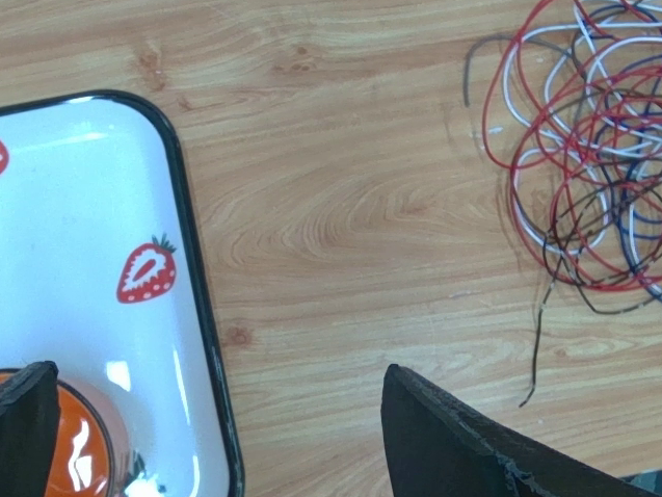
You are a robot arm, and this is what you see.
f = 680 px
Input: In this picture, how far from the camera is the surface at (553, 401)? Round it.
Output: About 40 cm.
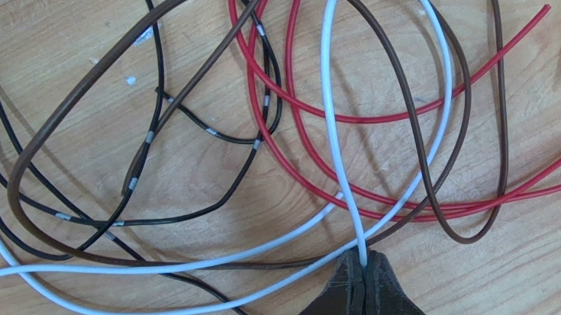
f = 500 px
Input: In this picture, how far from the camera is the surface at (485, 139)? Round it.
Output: About 15 cm.
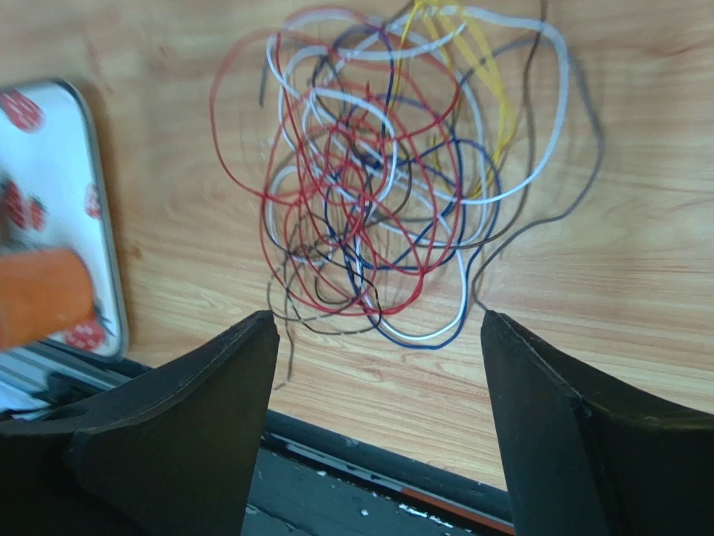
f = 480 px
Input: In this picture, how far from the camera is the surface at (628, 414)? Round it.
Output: About 7 cm.
